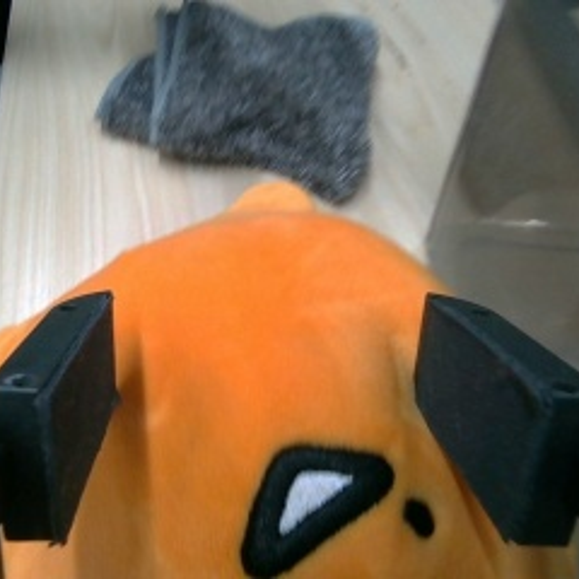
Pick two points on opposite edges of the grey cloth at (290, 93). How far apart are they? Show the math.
Physical size ≈ 12.4 cm
Endpoints: (151, 55), (367, 115)
Size in the image = √((367 - 151)² + (115 - 55)²) = 224 px
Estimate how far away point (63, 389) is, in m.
0.07
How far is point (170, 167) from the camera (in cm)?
28.5
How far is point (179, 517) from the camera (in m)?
0.09
